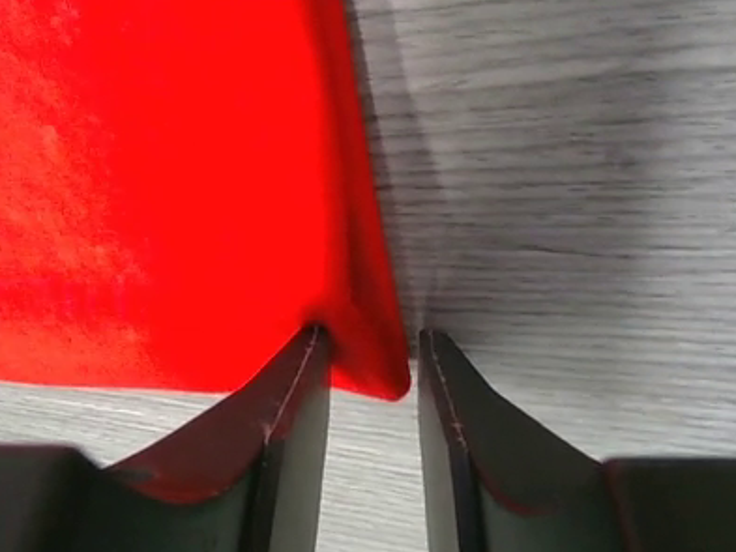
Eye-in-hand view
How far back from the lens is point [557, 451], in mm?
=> Approx. 85 mm.
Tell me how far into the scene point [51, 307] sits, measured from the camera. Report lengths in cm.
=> Approx. 17.1 cm.
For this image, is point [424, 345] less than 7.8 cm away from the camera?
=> Nope.
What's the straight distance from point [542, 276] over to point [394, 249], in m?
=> Approx. 0.029 m.
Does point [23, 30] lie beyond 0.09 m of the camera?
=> Yep.
